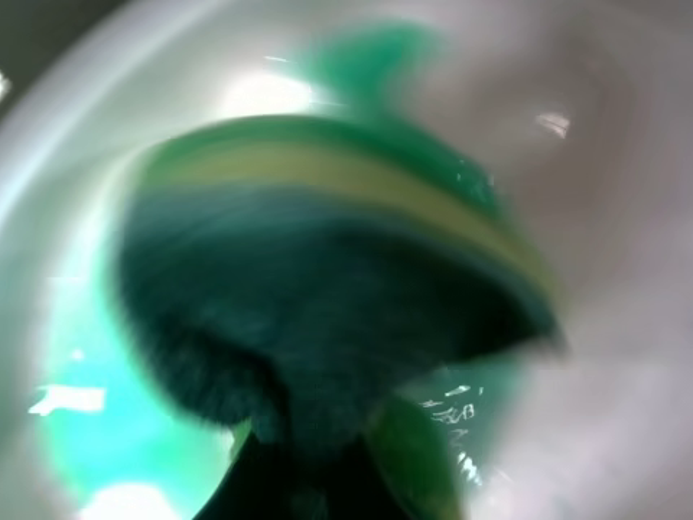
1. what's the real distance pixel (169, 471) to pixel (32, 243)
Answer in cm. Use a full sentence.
Pixel (169, 471) and pixel (32, 243) sit about 6.0 centimeters from each other.
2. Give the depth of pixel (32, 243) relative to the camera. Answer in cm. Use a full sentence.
Seen from the camera, pixel (32, 243) lies at a depth of 8.0 centimeters.
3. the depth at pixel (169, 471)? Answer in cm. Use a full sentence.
The camera sees pixel (169, 471) at a depth of 10.5 centimeters.
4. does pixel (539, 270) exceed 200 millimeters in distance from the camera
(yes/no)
No
